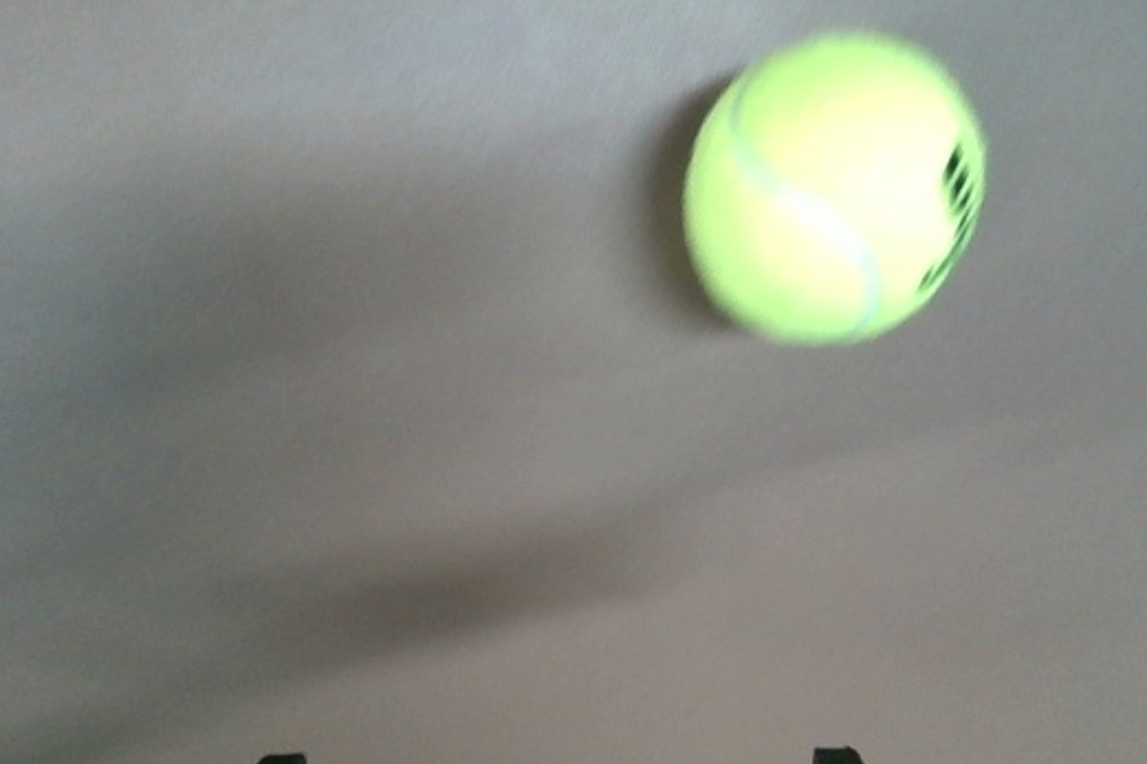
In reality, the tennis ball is 65 mm wide.
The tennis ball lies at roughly 176 mm from the camera.
